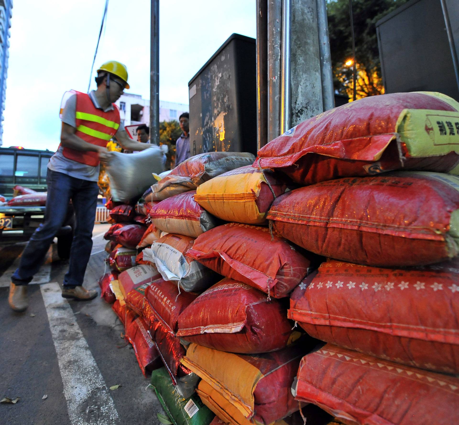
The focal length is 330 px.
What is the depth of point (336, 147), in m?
0.94
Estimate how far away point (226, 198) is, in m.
1.25
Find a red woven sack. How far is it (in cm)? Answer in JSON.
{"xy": [252, 258], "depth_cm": 111.4}
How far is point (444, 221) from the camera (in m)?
0.75
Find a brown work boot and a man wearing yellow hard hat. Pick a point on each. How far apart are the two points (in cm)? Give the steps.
Brown work boot: at (79, 293), depth ~ 220.9 cm
Man wearing yellow hard hat: at (76, 180), depth ~ 216.8 cm
Gap in the image plane ~ 75.1 cm
Depth gap = 220.9 - 216.8 = 4.1 cm
Total distance = sqrt(gap in the image plane**2 + depth gap**2) = sqrt(75.1**2 + 4.1**2) = 75.2 cm
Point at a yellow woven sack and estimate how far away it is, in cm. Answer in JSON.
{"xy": [240, 194], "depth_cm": 117.9}
